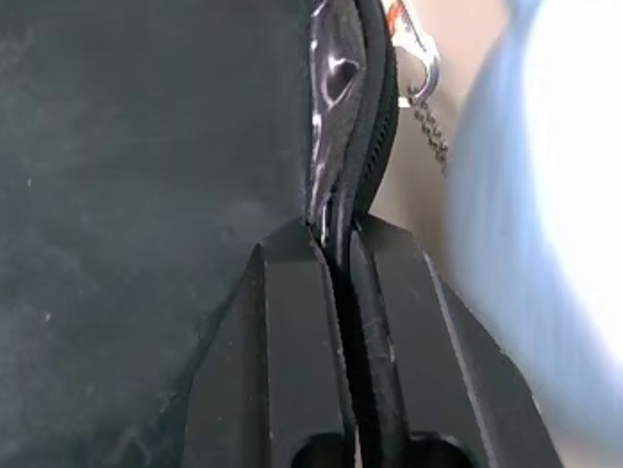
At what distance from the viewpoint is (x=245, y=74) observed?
0.116m

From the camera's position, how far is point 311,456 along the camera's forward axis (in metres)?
0.062

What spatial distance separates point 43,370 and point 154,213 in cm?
2.8

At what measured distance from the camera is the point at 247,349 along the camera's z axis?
0.070 metres

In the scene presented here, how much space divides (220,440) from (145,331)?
39 mm

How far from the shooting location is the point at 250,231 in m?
0.103

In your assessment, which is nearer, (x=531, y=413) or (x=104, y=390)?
(x=531, y=413)

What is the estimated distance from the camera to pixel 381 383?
0.069 meters

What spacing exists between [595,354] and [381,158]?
0.040 m

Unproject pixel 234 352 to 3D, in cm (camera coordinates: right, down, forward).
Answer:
(-0.8, 1.2, 7.0)

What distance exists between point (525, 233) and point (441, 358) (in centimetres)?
4.2

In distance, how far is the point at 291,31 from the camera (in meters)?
0.118

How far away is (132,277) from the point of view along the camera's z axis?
0.103 meters

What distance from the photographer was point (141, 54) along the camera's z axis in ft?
0.398

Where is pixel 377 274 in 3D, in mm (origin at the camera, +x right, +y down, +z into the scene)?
(7, 4, 79)

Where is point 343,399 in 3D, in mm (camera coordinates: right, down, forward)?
(3, 15, 66)

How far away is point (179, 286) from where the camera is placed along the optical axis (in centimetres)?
10.1

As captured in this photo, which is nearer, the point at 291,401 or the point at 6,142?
the point at 291,401

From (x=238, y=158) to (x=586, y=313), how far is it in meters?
0.055
